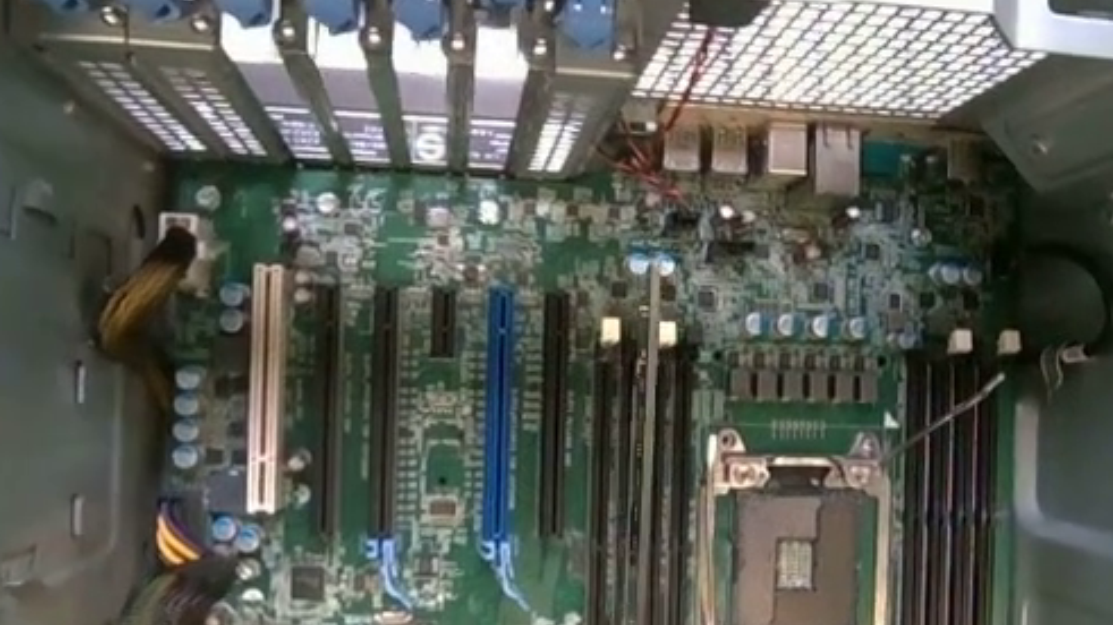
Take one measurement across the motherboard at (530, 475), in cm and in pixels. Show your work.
True size ≈ 31.6 cm
Endpoints: (164, 490), (997, 458)
Size in pixels = sqrt((997 - 164)^2 + (490 - 458)^2) = 834 px
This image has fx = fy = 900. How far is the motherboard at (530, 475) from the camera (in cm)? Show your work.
Distance from the camera = focal length * true size / size in pixels = 900 * 31.6 / 834 = 34.1 cm
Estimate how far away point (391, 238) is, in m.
0.328
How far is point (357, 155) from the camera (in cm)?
31.1
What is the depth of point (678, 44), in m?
0.234
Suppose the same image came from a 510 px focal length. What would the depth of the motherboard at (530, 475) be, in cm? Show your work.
Distance from the camera = focal length * true size / size in pixels = 510 * 31.6 / 834 = 19.3 cm
